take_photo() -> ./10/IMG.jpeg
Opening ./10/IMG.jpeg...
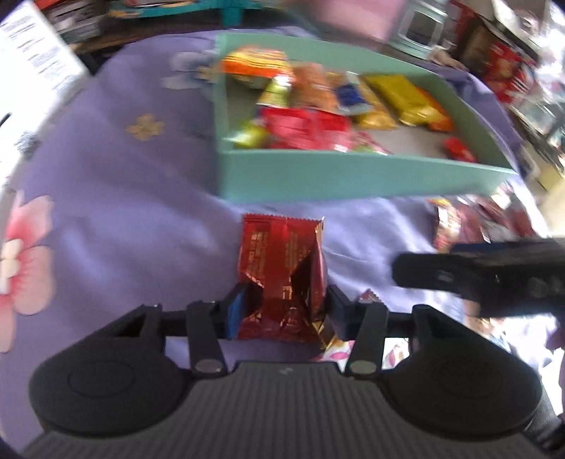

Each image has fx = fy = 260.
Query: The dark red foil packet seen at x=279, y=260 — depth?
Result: About 5.9 inches.
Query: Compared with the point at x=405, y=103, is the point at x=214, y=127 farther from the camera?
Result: no
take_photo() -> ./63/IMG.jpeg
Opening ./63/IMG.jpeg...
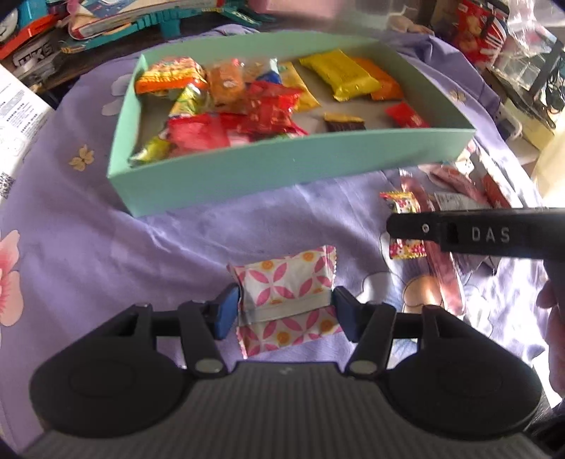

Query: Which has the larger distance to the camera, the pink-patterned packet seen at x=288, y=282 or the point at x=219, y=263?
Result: The point at x=219, y=263 is the farther one.
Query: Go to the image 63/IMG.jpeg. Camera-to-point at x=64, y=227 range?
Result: Roughly 7.5 inches from the viewpoint.
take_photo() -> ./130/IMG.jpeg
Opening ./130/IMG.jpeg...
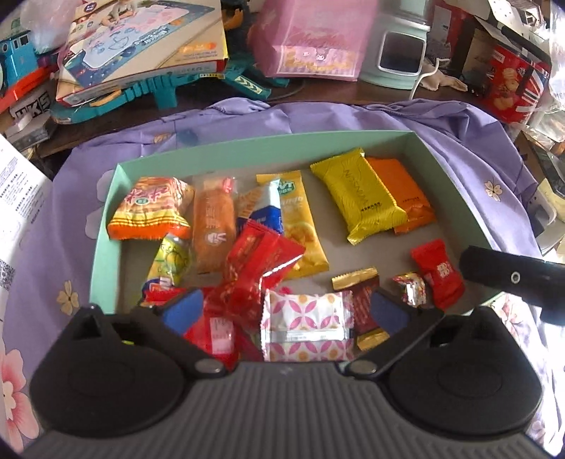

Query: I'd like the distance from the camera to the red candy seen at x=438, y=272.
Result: It's 9.3 inches away.
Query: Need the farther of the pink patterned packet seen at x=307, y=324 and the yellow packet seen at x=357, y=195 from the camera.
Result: That's the yellow packet.
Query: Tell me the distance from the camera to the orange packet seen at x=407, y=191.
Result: Its depth is about 11.5 inches.
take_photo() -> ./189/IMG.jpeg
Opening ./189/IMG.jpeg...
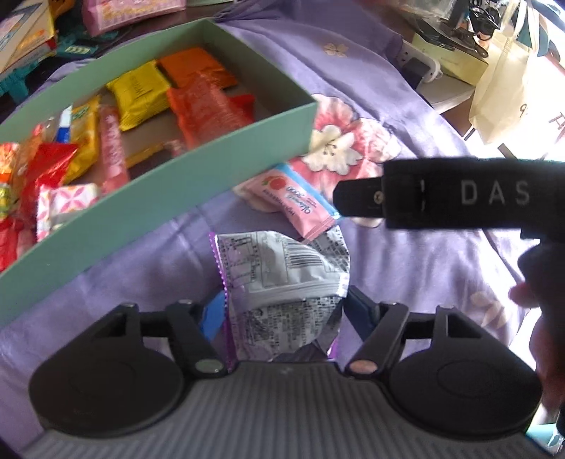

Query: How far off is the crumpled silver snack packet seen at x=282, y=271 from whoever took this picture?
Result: 5.1 inches from the camera.
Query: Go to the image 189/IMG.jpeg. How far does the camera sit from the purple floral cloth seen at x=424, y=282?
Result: It's about 7.1 inches away.
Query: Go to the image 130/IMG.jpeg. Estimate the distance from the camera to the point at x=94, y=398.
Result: Roughly 1.5 inches.
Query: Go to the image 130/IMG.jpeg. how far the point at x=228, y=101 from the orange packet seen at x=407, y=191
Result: It comes to 11.8 inches.
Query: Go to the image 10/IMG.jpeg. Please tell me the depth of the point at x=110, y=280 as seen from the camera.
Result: 6.1 inches or so.
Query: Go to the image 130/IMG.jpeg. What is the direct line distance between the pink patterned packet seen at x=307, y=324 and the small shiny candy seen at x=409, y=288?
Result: My estimate is 4.1 inches.
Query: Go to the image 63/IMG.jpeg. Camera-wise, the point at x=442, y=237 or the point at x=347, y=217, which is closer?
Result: Closer: the point at x=442, y=237
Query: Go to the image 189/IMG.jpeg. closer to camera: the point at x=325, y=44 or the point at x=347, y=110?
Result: The point at x=347, y=110 is the nearer one.
